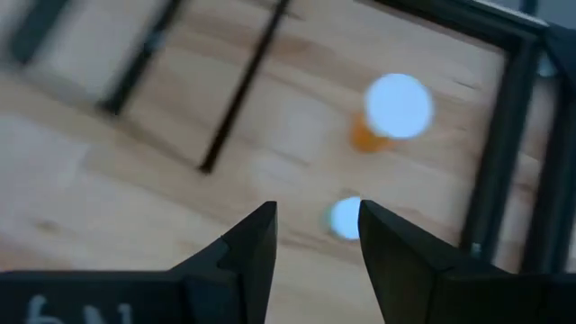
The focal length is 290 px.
Question: Give me the side offset to the orange bottle located at 382,121, measured from the fingertips.
(A) 50 mm to the right
(B) 50 mm to the left
Answer: (A) 50 mm to the right

Question: In the hand cam, gripper up or down to aim squarely at the orange bottle located at 382,121?
(A) down
(B) up
Answer: (B) up

Question: What forward advance puts the fingertips level with the orange bottle located at 382,121?
(A) 63 mm
(B) 94 mm
Answer: (B) 94 mm

